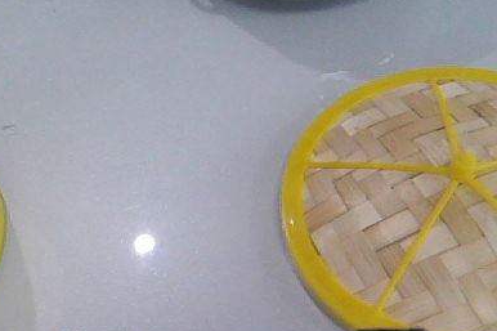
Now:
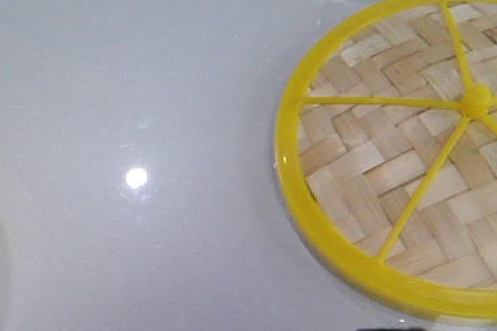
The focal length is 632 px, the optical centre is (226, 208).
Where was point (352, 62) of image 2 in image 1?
[351, 131]
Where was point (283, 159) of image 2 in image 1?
[290, 216]
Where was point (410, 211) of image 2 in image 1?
[405, 265]
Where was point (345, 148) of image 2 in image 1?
[346, 207]
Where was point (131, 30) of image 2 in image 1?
[152, 101]
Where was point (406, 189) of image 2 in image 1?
[401, 245]
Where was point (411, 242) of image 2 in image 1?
[407, 293]
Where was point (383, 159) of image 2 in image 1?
[380, 217]
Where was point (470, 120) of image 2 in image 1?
[459, 183]
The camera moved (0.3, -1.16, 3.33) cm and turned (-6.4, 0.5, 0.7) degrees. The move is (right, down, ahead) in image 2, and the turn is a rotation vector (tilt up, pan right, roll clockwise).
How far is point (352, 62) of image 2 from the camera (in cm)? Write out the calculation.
In image 1: (351, 131)
Lens distortion: small
Corrected for the turn = (351, 131) rotated by (6.4, -0.5, -0.7) degrees = (346, 57)
Disparity in x = 346 - 352 = -6 px, too small to triangulate
Depth by eye ≈ 39.2 cm
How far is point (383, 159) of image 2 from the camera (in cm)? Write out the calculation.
In image 1: (380, 217)
Lens distortion: small
Corrected for the turn = (380, 217) rotated by (6.4, -0.5, -0.7) degrees = (375, 144)
Disparity in y = 144 - 159 = -15 px
Pixels from centre = 144 - 208 = -64 px
Depth = (focal length × move down - pixels from centre × move ahead) / disparity = (632 × (-1.16) - (-64) × 3.33) / (-15) = (-733.12 - (-213.12)) / (-15) = -520 / (-15) = 34.7 cm
